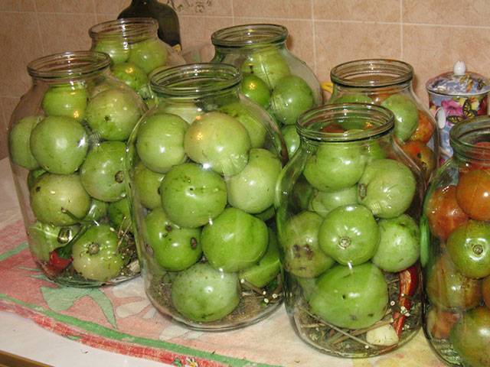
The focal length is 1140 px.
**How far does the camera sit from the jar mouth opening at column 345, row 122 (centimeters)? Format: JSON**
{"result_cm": 106.2}

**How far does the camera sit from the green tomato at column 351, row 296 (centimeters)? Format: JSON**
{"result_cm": 99.9}

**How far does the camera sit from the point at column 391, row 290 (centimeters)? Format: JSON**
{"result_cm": 102.9}

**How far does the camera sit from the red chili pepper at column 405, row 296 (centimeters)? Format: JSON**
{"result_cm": 103.6}

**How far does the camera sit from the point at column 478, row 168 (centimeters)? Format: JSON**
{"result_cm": 94.9}

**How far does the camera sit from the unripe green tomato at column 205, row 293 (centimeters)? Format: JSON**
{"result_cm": 106.7}

